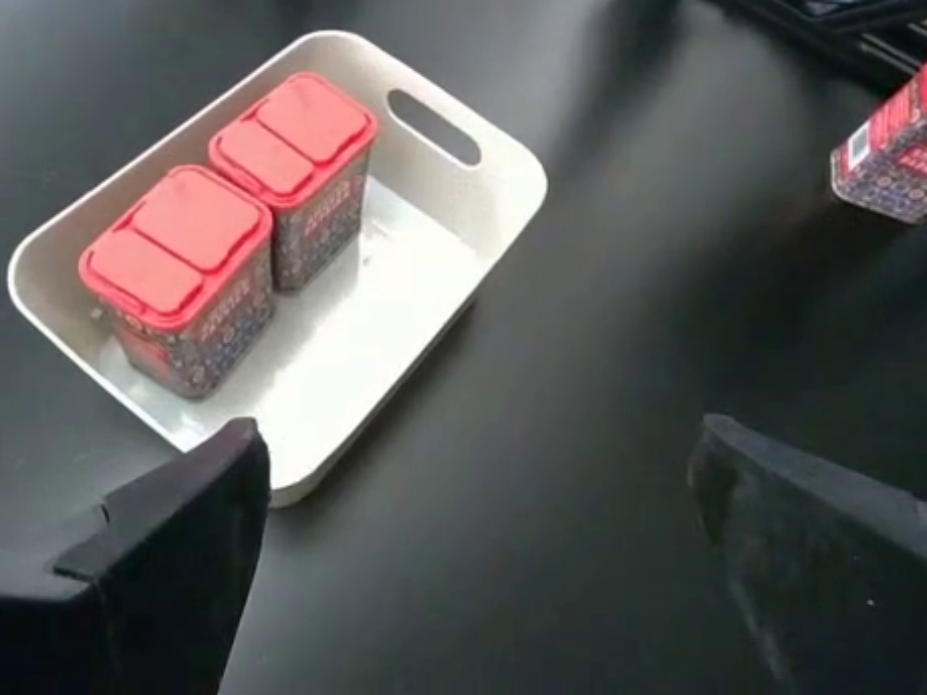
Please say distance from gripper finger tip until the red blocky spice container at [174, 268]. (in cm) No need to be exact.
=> 17 cm
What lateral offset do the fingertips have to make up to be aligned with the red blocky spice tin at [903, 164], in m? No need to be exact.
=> 0.29 m right
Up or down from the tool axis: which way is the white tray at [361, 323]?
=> down
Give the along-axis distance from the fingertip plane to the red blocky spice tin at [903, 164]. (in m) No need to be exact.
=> 0.32 m
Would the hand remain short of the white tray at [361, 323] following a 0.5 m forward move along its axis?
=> no
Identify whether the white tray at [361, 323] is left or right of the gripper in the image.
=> left
